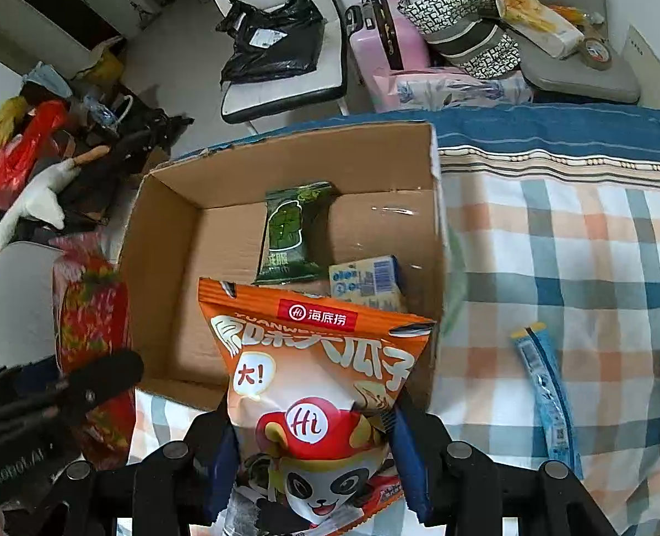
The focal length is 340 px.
Operator: How far away from the viewer does the point at x=427, y=306 sit (centimeters)? Format: JSON
Robot: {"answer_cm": 32.0}
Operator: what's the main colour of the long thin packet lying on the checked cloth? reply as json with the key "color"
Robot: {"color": "blue"}
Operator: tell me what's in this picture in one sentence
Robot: a black gripper is holding a bright snack bag with a cartoon panda on it over an open cardboard box on a checked cloth, with chairs and clutter around.
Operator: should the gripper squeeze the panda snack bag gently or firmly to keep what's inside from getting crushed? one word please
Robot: gently
Operator: Where along the depth axis is the point at x=536, y=414, counting from the camera (centimeters)? Format: JSON
Robot: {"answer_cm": 25.4}
